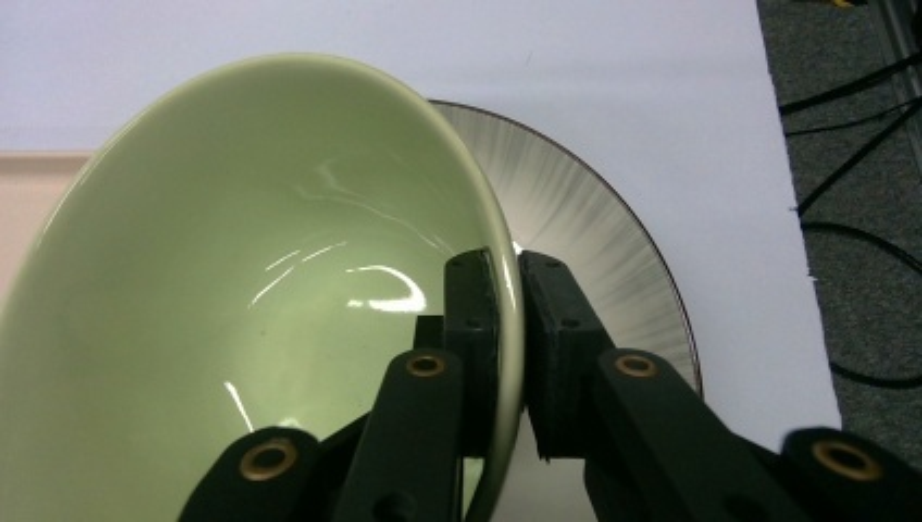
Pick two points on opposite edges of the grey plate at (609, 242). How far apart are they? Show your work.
Actual size ~ 10.5 cm
Edges: (447, 102), (694, 344)
Apparent size = sqrt((694 - 447)**2 + (344 - 102)**2) = 346 px
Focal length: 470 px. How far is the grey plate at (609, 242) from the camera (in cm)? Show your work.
Distance from the camera = focal length * actual size / apparent size = 470 * 10.5 / 346 = 14.3 cm
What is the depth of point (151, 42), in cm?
22.6
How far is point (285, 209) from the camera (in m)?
0.16
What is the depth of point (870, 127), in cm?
86.1
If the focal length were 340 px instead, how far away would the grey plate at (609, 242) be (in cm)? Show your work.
Distance from the camera = focal length * actual size / apparent size = 340 * 10.5 / 346 = 10.3 cm
